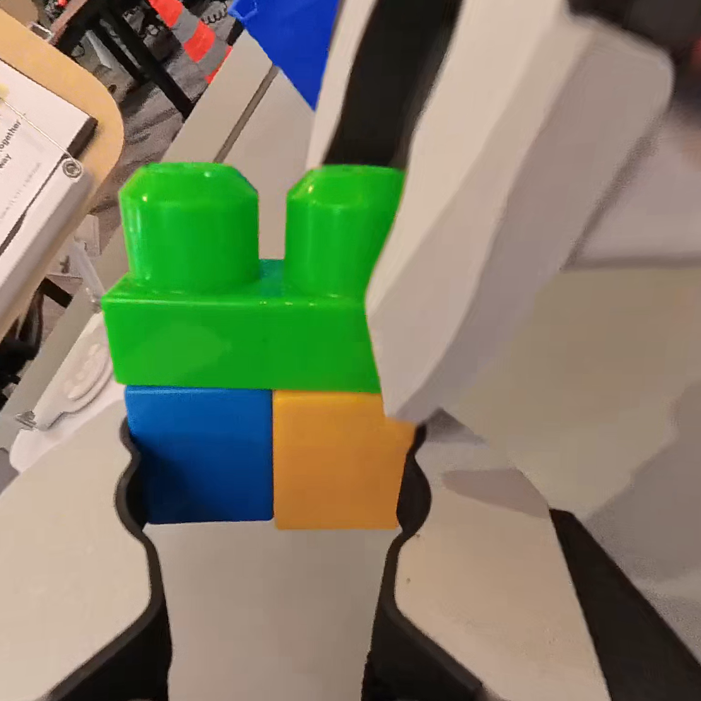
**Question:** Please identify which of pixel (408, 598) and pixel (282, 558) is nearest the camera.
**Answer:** pixel (408, 598)

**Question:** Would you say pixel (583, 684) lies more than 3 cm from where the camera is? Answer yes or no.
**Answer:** yes

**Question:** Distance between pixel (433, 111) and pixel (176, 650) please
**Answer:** 26.4 cm

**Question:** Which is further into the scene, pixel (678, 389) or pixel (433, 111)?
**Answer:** pixel (678, 389)

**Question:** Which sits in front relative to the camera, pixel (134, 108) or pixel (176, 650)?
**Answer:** pixel (176, 650)

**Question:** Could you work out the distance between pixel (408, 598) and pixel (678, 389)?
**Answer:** 16.8 cm

